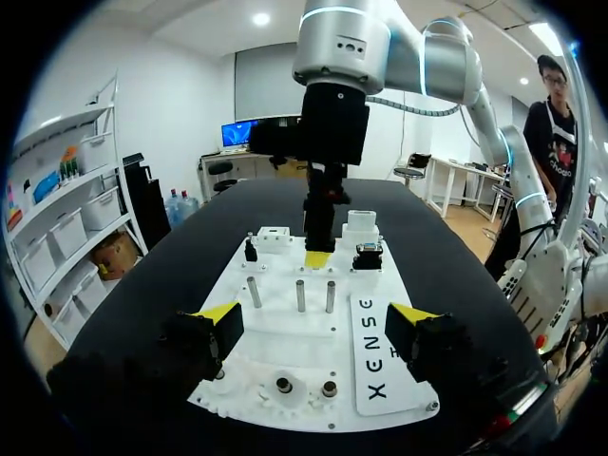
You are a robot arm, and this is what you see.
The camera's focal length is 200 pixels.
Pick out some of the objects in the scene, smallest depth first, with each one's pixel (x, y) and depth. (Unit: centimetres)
1. white assembly board: [313, 352], 16.2 cm
2. metal peg: [331, 294], 18.6 cm
3. metal peg: [251, 282], 19.0 cm
4. black connector: [250, 251], 26.4 cm
5. white plastic block: [268, 238], 32.9 cm
6. black chair: [417, 164], 193.2 cm
7. black chair: [218, 168], 200.3 cm
8. computer monitor: [236, 134], 265.8 cm

